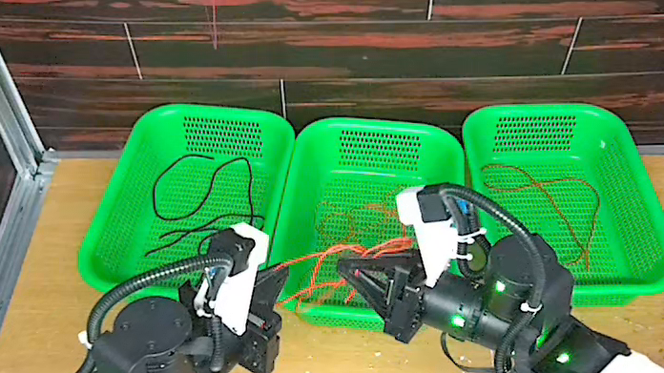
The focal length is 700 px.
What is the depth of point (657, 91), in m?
1.162
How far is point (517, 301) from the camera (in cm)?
58.4
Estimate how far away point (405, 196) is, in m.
0.655
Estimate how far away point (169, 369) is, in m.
0.518
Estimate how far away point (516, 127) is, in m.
1.177
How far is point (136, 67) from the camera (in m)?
1.101
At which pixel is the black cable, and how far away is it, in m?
(251, 214), 1.134 m
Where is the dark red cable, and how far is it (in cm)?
(586, 259), 106.6 cm
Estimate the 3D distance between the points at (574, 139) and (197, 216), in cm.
64.5
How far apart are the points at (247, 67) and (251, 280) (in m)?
0.592
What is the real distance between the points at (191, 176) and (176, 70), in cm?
18.6
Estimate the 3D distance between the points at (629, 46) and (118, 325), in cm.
90.0
